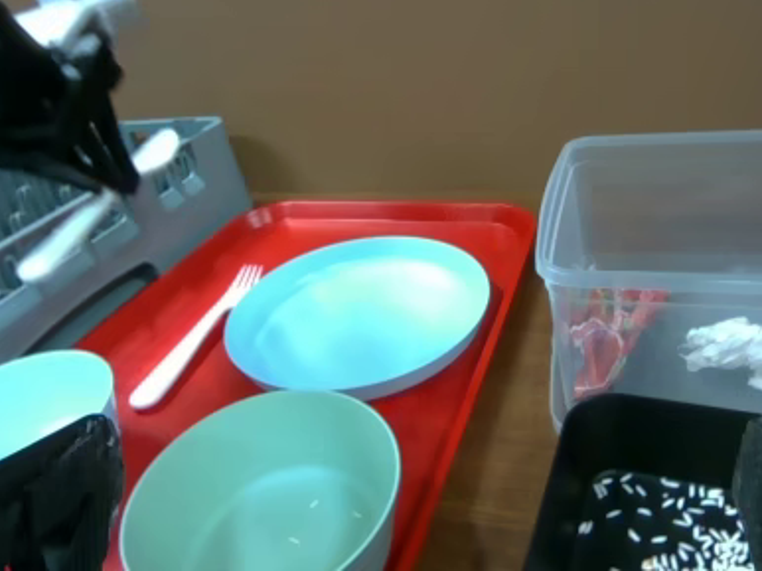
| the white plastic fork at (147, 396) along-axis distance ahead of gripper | 10 inches |
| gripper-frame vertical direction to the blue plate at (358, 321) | down |
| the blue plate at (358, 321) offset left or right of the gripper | left 2 inches |
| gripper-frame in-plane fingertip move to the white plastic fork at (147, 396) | left 7 inches, down 8 inches |
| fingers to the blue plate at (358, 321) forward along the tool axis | 12 inches |
